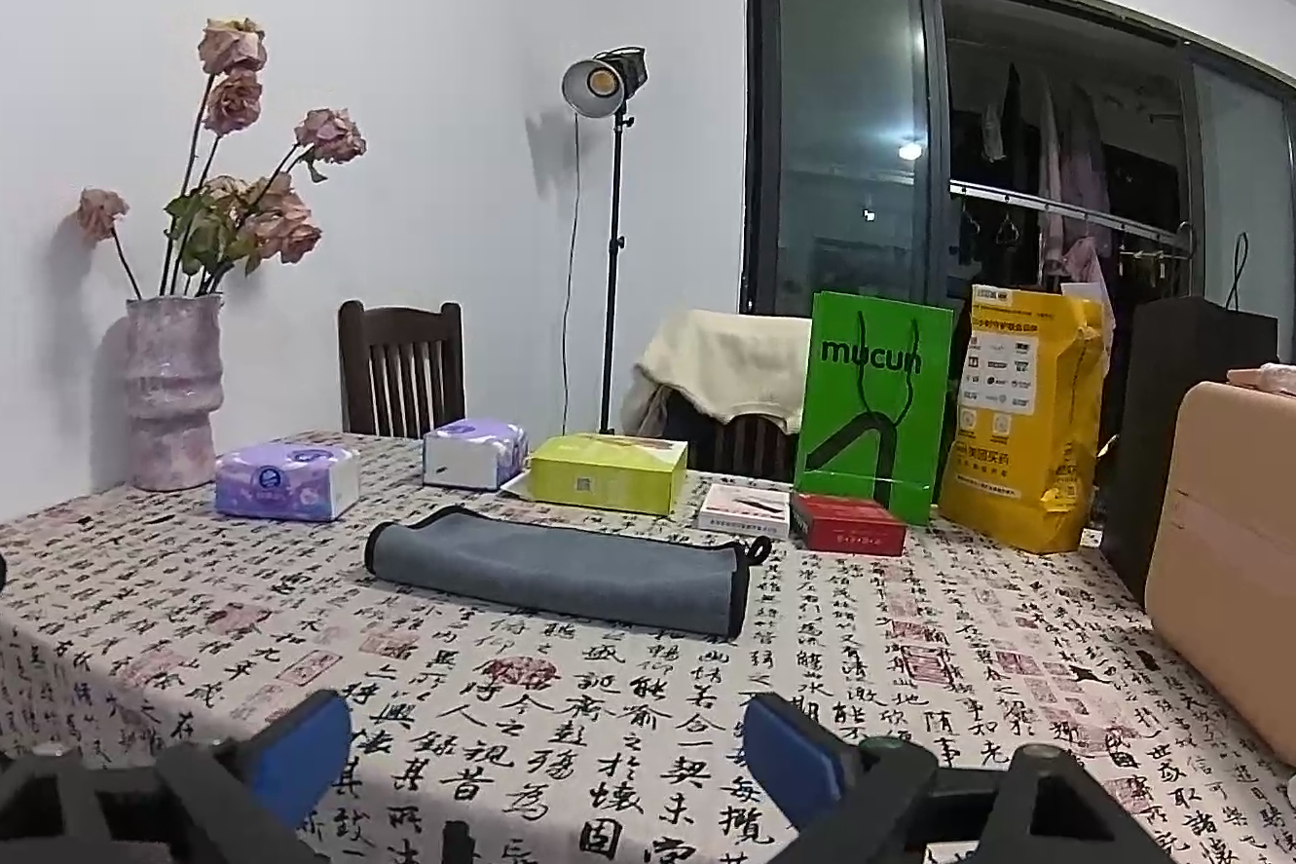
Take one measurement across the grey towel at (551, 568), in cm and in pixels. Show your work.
Actual span ≈ 28.9 cm
Opposite edges: (366, 549), (747, 588)
Span in the image = √((747 − 366)² + (588 − 549)²) = 383 px
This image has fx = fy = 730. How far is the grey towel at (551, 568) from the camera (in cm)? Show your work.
Depth = focal length × actual span ÷ span in the image = 730 × 28.9 ÷ 383 = 55.1 cm
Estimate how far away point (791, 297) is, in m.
2.205
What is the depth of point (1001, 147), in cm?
257.0
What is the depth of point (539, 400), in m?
2.163
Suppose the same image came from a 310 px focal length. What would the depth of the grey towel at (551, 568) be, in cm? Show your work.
Depth = focal length × actual span ÷ span in the image = 310 × 28.9 ÷ 383 = 23.4 cm
